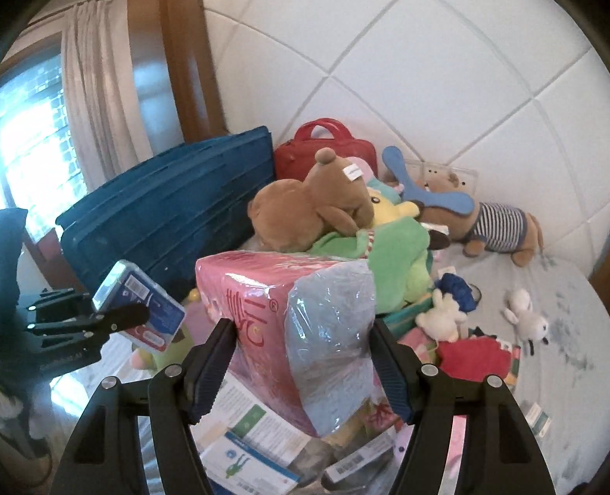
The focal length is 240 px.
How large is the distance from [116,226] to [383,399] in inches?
18.34

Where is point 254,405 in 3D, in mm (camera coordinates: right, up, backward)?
(-63, -196, -246)

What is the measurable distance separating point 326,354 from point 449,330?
0.829 ft

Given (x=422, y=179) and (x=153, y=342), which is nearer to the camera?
(x=153, y=342)

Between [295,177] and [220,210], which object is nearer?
[220,210]

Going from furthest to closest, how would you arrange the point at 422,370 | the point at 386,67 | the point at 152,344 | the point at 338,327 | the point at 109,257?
the point at 386,67, the point at 109,257, the point at 152,344, the point at 338,327, the point at 422,370

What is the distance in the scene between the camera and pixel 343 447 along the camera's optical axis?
0.763 feet

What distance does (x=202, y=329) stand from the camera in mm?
307

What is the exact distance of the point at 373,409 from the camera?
9.41 inches

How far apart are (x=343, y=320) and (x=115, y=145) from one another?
1.79 meters

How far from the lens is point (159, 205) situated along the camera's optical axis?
1.211 ft

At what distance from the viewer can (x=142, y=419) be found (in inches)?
10.53

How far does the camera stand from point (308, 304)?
0.09m

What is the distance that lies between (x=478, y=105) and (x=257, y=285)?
0.69 meters

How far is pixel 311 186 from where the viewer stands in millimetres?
324

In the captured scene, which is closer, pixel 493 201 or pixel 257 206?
pixel 257 206

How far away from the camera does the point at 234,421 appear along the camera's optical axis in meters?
0.23

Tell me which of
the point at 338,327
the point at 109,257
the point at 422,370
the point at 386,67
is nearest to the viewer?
the point at 422,370

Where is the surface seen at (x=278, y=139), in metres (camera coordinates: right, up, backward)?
(-0.091, 0.381, -0.780)

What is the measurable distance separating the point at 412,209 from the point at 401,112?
0.30 metres

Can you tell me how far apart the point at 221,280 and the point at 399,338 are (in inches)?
10.66

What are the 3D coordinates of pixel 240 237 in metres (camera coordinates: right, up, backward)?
(-0.169, 0.028, -0.614)

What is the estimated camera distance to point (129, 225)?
0.32 meters
